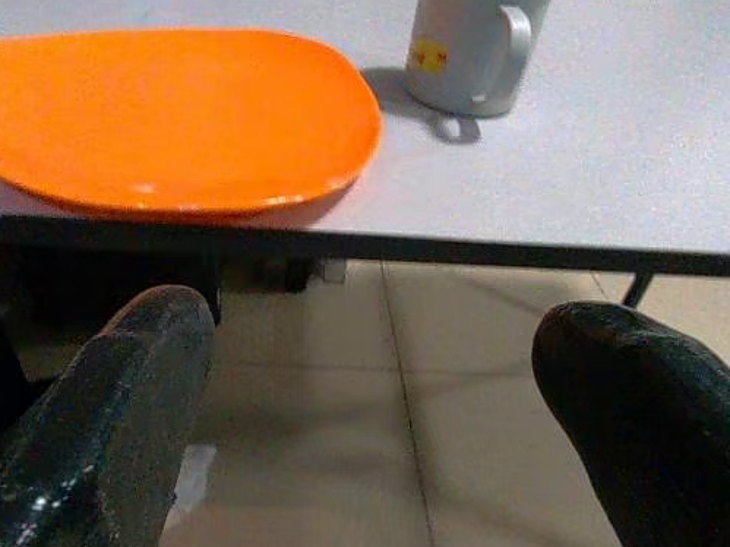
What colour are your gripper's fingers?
My gripper's fingers are black.
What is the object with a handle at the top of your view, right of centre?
A mug
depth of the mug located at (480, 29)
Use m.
0.341 m.
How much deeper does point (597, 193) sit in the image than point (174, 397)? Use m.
0.249 m.
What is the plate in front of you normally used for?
Serving or holding food
